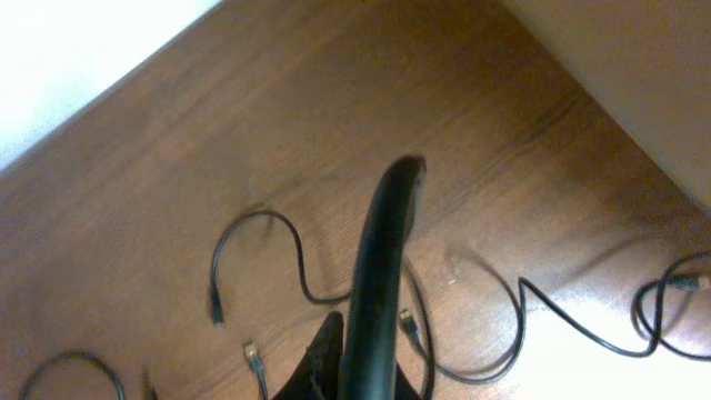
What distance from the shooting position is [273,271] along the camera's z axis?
44.8cm

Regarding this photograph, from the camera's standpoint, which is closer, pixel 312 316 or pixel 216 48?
pixel 312 316

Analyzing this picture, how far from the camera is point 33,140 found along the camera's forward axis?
0.486 m

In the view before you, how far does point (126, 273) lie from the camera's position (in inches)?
18.21

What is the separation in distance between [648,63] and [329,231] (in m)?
0.381

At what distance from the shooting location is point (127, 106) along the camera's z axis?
19.48 inches

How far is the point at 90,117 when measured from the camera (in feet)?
1.631

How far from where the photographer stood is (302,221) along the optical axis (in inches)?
17.85

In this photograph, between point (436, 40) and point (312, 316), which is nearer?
point (312, 316)

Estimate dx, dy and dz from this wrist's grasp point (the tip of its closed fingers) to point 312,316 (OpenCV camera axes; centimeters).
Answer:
(-4.8, 10.7, 34.2)

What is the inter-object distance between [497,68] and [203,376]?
532 millimetres

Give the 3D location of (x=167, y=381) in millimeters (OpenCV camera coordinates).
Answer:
(-228, 225, 439)

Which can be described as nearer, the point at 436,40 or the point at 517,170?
the point at 517,170

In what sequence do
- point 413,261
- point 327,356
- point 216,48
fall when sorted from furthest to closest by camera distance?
point 216,48
point 413,261
point 327,356

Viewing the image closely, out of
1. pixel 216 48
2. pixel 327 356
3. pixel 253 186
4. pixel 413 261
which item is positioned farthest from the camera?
pixel 216 48

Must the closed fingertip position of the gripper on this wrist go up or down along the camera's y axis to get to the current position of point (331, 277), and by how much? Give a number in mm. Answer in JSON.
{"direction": "down", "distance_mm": 61}

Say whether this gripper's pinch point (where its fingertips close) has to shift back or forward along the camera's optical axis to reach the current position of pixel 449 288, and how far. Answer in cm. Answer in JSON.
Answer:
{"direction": "forward", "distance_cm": 33.3}

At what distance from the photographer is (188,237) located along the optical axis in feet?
1.518

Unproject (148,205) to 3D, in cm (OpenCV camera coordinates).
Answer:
(-26.9, 0.8, 47.3)

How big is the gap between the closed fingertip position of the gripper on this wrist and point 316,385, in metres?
0.037

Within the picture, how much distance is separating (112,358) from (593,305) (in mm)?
587

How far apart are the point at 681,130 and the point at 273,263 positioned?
474 millimetres

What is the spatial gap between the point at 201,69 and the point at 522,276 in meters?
0.494

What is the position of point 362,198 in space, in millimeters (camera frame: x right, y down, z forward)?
(13, -1, 451)

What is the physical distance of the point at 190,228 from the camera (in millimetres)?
464

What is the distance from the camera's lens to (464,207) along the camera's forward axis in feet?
1.442

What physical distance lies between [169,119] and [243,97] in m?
0.107
